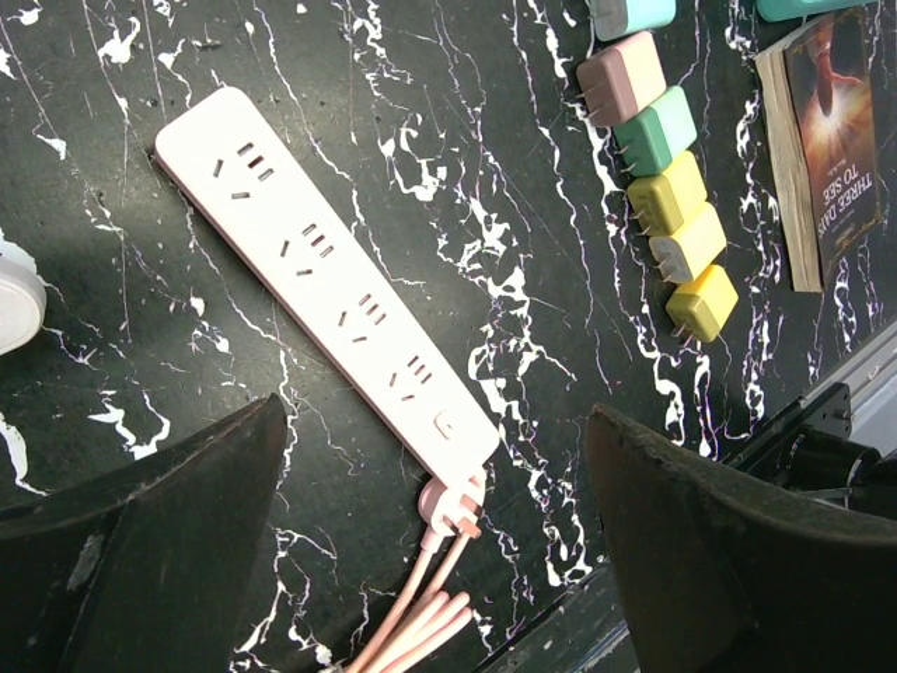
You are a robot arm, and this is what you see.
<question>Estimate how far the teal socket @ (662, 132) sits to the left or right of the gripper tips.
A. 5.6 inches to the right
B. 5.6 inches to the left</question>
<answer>A</answer>
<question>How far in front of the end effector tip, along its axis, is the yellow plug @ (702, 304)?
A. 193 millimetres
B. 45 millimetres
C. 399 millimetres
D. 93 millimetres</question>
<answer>A</answer>
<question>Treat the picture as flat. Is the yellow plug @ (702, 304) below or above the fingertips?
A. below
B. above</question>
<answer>B</answer>
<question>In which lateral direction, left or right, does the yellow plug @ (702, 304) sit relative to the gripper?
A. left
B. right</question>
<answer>B</answer>
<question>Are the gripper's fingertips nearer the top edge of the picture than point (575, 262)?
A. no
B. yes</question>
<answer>A</answer>
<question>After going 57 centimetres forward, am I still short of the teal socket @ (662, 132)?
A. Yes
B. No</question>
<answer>B</answer>
